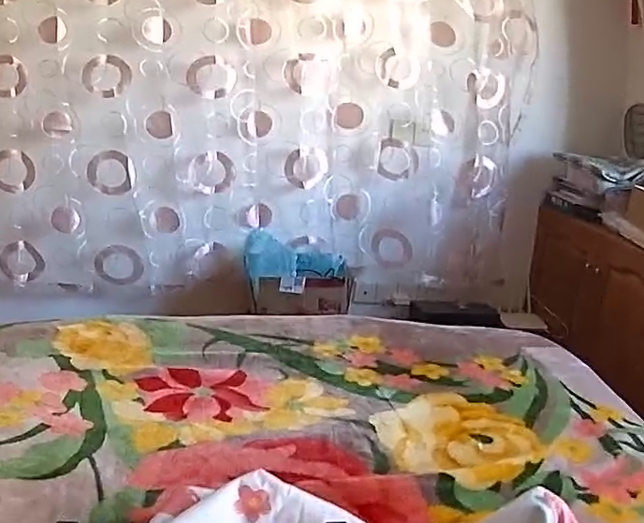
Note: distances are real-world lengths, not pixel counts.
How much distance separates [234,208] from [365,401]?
112.5 centimetres

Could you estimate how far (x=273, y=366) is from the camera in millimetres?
1127

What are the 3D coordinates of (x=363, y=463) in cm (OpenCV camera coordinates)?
(6.9, 29.9, 83.5)

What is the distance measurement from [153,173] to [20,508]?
1450 millimetres

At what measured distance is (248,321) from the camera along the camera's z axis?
1337 millimetres

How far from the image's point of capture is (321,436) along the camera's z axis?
891 mm

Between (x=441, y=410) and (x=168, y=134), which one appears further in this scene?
(x=168, y=134)

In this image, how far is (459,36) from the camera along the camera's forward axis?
2.02 metres

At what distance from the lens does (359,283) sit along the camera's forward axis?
2.15 m

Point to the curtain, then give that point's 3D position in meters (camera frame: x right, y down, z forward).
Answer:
[188, 79], at (-0.412, -0.623, 1.843)

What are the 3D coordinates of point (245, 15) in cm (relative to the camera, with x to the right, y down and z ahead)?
(-21.5, -84.6, 184.0)

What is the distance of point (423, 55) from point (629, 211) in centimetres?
89.6

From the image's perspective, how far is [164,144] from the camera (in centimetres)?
187.6

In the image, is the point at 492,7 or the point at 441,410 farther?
the point at 492,7

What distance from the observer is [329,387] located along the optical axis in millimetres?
1066

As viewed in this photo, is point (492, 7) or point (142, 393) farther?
point (492, 7)

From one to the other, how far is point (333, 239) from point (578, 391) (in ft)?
3.65

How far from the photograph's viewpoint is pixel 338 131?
202.6cm
